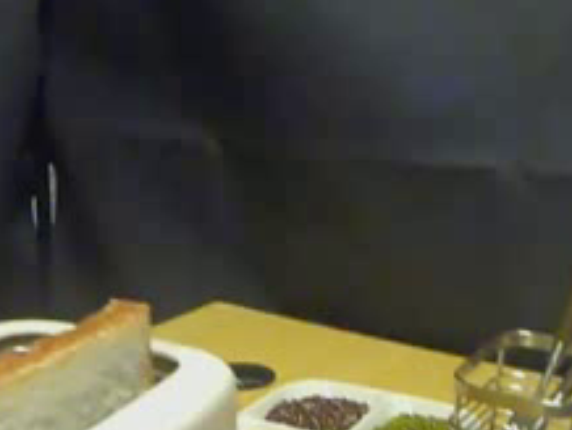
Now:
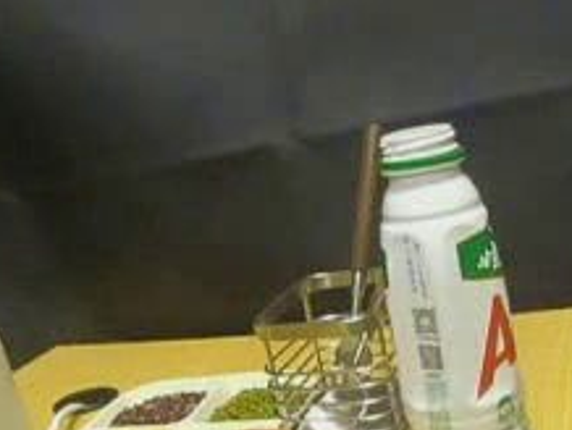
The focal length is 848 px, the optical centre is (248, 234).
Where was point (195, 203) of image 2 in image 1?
[399, 203]
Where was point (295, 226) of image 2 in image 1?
[495, 257]
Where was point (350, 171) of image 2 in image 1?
out of view
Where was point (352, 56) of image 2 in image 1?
out of view
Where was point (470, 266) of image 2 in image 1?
out of view
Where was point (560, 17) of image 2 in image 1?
out of view
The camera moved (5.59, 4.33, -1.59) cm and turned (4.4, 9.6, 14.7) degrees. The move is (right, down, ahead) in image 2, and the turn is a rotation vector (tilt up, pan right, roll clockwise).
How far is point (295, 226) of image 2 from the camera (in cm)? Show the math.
In image 1: (495, 257)
Lens distortion: too large to triangulate
Estimated depth ≈ 77.8 cm
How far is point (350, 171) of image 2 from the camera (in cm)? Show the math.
In image 1: out of view, so can't triangulate
Estimated depth ≈ 74.7 cm
